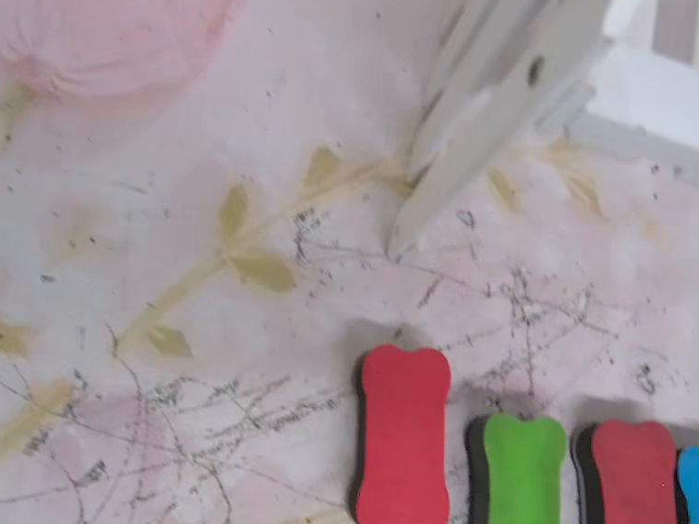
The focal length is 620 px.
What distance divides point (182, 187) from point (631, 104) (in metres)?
0.187

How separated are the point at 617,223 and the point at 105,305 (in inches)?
9.49

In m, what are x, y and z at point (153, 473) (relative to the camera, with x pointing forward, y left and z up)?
(0.243, 0.079, -0.080)

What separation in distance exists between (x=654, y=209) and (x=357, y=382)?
172mm

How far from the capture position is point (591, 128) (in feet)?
0.489

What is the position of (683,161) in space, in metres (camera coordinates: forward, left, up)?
(0.152, -0.081, 0.022)

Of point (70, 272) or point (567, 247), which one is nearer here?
point (70, 272)

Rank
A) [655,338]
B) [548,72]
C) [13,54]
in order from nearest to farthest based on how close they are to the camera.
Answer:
[548,72]
[13,54]
[655,338]

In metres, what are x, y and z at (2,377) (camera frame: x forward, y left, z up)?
(0.242, 0.138, -0.044)

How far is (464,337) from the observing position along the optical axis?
0.914 feet

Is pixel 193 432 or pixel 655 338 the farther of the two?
pixel 655 338

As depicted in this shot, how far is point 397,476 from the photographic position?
0.784ft

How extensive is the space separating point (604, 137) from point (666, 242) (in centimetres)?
18.7

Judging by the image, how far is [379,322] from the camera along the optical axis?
0.897 feet

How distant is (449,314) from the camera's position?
0.280 meters

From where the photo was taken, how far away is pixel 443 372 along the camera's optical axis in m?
0.252

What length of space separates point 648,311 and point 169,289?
0.737ft

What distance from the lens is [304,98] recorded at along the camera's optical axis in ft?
0.961

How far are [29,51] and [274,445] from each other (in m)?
0.191

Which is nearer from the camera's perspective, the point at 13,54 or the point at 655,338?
the point at 13,54

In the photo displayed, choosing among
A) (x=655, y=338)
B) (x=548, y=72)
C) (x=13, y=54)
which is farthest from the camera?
(x=655, y=338)

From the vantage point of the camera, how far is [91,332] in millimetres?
252

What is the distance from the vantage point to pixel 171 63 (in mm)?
286
